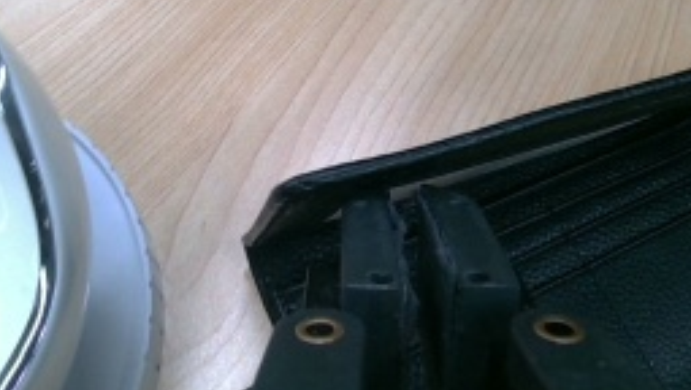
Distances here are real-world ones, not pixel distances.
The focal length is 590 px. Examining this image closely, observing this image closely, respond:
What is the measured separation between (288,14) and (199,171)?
0.077m

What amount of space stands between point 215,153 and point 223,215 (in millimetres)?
23

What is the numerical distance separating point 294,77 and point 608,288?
129mm

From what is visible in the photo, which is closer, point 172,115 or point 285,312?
point 285,312

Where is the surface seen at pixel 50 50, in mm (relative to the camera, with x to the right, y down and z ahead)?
(-106, -52, 210)

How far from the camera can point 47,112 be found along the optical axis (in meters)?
0.111

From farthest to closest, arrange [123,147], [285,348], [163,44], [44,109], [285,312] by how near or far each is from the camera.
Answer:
[163,44]
[123,147]
[285,312]
[44,109]
[285,348]

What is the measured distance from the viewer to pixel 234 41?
221 millimetres

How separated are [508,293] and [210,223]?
12.9 centimetres

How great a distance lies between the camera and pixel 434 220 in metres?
0.092

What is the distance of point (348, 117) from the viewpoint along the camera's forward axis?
0.212m

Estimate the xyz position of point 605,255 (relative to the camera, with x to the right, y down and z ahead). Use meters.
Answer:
(0.083, 0.020, 0.188)

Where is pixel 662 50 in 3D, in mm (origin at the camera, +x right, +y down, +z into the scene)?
(133, -61, 246)

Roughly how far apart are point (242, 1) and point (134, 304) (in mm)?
129

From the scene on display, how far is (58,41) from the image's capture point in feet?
0.695

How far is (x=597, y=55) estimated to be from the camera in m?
0.240

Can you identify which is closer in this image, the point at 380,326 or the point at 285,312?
the point at 380,326

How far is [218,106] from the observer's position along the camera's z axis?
0.207 meters

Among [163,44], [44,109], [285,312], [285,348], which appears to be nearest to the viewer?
[285,348]

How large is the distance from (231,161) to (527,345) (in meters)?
0.146

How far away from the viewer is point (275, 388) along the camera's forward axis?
62 millimetres

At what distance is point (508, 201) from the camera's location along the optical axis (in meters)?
0.193

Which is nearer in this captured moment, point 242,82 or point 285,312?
point 285,312
